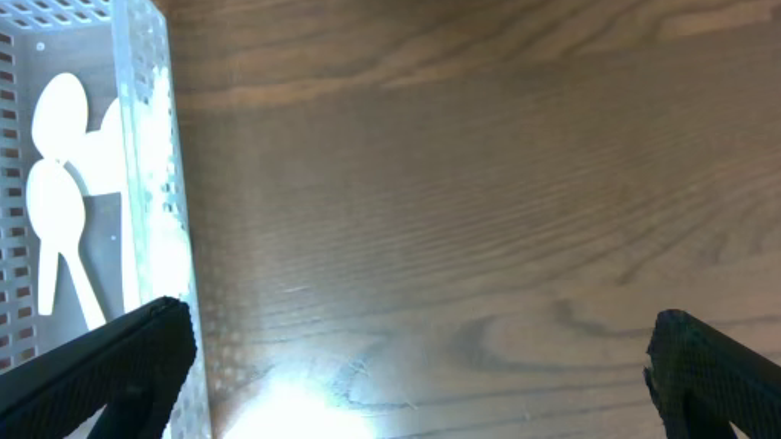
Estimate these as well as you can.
Estimate how far the spoon near <57, 210> sits to the left or right of the gripper tips. In cm, please. A rough figure will do. 25cm left
gripper pushed 14cm where it points... still short of the spoon near <57, 210>? True or false? True
